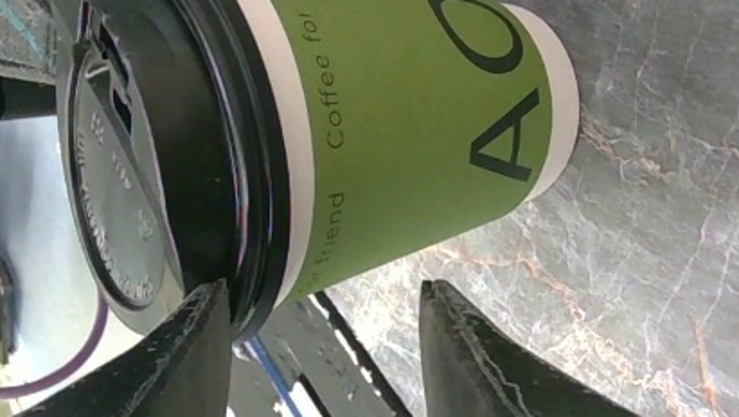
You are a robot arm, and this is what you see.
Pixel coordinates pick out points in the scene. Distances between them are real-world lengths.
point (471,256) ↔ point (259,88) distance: 13.4 centimetres
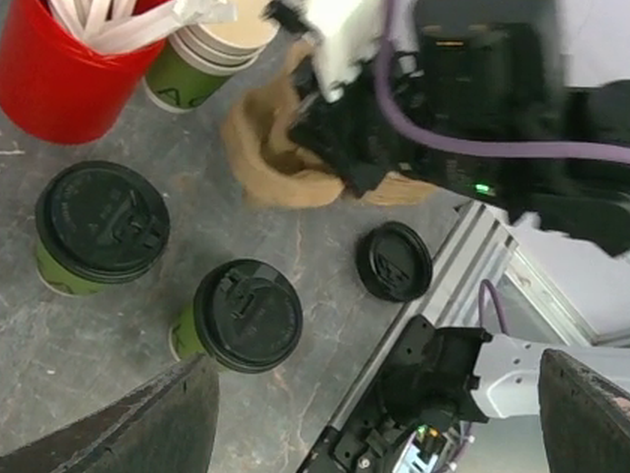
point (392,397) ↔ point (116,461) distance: 59.0 centimetres
